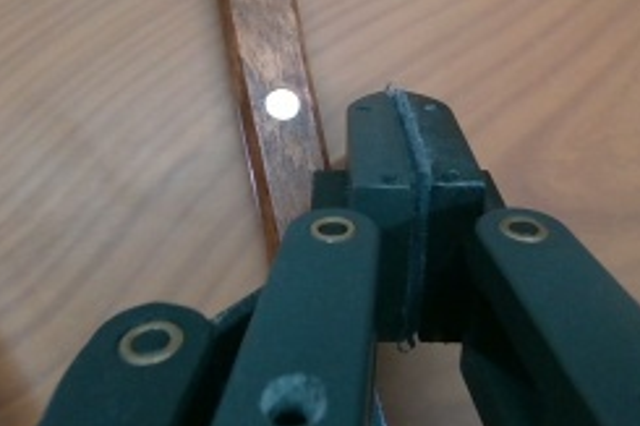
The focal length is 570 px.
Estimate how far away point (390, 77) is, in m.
0.122
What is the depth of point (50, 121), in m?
0.105
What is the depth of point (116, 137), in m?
0.106
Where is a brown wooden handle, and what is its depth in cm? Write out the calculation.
Pixel: (283, 129)
Opposite edges: (229, 52), (301, 38)
Size in the image = sqrt((301 - 229)^2 + (52 - 38)^2) = 73 px
Actual size ≈ 1.3 cm
Depth = focal length * actual size / size in the image = 570 * 1.3 / 73 = 10.2 cm
